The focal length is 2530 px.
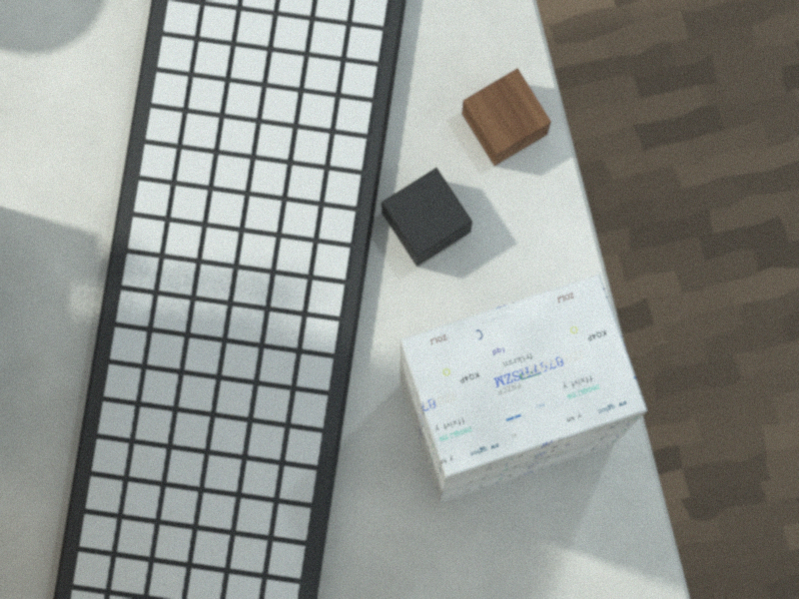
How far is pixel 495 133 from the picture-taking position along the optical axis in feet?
4.18

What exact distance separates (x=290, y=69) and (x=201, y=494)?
222 millimetres

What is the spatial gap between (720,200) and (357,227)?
31.88 inches

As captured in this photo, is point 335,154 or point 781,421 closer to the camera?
point 335,154

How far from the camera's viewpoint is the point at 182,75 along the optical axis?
4.262ft

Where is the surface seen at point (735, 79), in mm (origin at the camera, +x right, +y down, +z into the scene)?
(273, -179, 2060)

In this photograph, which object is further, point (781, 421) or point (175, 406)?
point (781, 421)

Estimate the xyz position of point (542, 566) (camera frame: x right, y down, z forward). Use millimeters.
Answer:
(72, 135, 1277)

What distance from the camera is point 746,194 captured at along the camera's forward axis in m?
2.05

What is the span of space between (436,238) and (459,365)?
168 mm

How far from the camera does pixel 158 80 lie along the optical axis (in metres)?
1.30

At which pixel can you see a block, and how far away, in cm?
(505, 117), 127.7 cm

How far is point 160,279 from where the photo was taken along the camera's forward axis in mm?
1284

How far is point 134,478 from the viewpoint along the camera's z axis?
1.27 m

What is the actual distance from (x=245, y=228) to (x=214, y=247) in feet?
0.06

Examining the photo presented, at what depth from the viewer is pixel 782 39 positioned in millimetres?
2065

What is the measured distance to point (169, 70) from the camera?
1299 mm
